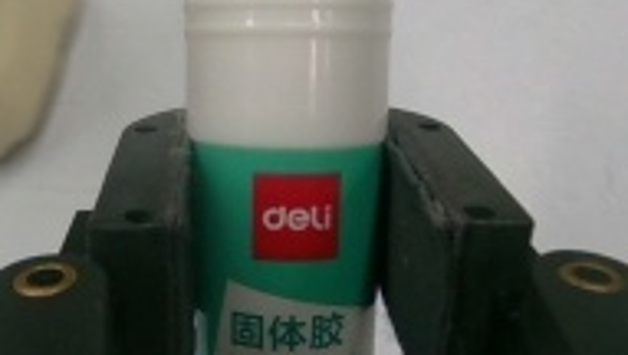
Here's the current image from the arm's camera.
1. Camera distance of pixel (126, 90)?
8.8 inches
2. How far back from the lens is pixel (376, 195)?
4.0 inches
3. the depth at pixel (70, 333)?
2.6 inches
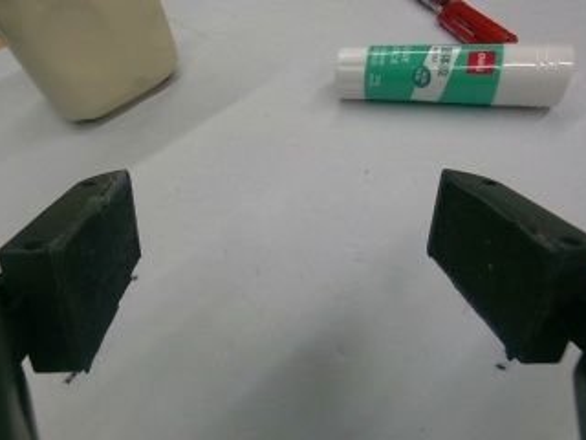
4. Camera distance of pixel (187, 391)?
5.0 inches
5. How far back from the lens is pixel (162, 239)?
6.6 inches
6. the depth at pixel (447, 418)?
4.5 inches
